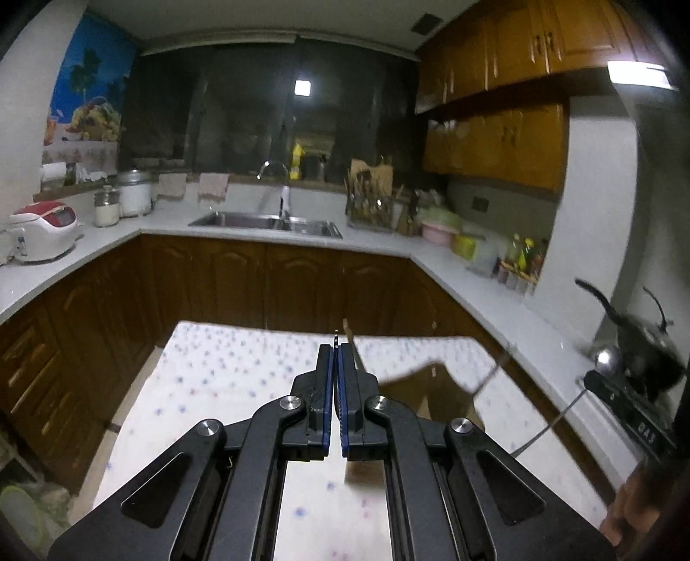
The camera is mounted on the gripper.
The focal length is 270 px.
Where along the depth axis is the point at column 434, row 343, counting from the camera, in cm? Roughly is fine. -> 64 cm, roughly.
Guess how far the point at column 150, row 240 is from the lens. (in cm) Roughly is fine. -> Maybe 113 cm.
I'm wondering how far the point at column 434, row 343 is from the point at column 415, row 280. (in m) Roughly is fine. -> Just about 0.64 m.
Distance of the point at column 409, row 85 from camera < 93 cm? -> No
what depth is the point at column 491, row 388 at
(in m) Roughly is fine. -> Somewhere near 0.48 m.
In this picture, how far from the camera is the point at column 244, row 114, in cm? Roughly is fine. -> It's 156 cm away.
